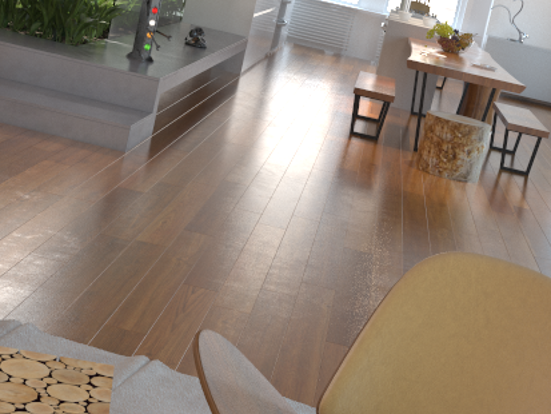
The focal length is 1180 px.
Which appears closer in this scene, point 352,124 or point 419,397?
point 419,397

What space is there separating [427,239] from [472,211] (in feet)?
3.65

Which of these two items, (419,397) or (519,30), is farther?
(519,30)

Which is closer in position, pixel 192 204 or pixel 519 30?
pixel 192 204

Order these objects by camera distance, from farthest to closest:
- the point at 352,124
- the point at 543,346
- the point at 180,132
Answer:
1. the point at 352,124
2. the point at 180,132
3. the point at 543,346

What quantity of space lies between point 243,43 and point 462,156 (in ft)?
11.6

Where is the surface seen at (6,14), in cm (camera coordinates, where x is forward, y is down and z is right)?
(784, -129, -180)

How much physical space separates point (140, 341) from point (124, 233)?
125 cm

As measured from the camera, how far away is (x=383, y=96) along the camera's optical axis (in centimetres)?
895

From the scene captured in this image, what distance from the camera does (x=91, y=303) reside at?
409 cm

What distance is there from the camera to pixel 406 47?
11.5m

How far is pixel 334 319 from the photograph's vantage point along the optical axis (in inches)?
178

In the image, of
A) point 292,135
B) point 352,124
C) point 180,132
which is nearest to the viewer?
point 180,132

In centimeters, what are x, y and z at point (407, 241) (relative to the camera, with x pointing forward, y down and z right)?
(606, 17, 67)

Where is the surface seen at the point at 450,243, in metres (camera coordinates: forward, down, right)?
(6.22, 0.19, 0.91)

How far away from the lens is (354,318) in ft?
15.1

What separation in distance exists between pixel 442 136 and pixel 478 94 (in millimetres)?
3266

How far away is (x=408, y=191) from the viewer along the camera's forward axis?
24.3ft

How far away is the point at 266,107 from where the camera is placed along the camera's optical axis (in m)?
9.63

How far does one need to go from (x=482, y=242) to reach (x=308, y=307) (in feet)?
6.86

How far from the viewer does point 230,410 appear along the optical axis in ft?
7.62

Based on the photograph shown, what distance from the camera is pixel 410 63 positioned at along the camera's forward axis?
339 inches

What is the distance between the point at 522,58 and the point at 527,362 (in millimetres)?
13073
